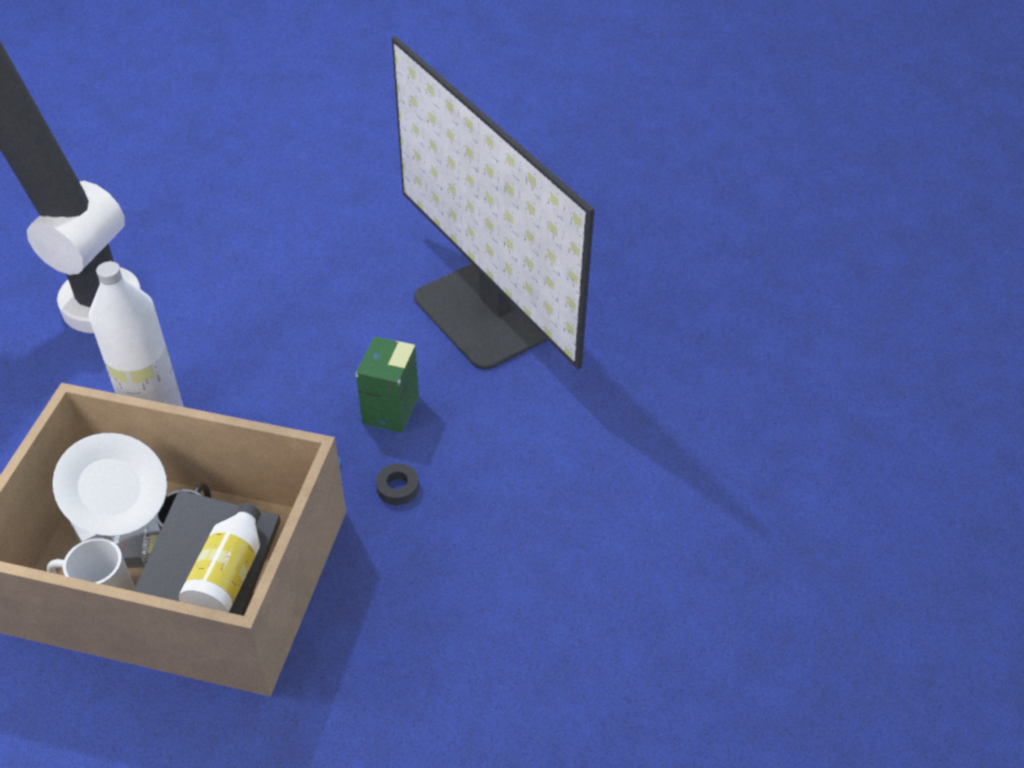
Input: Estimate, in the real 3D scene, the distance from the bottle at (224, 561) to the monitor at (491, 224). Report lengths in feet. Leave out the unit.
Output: 2.2
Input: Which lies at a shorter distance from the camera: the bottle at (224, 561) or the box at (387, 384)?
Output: bottle
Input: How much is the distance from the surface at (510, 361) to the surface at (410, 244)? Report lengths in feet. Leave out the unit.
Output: 1.1
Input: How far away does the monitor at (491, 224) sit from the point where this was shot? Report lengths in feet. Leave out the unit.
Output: 6.1
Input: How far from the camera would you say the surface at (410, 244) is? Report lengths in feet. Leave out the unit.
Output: 7.0
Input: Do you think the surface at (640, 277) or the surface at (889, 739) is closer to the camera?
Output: surface at (889, 739)
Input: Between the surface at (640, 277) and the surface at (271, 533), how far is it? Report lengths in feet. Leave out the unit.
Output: 2.7
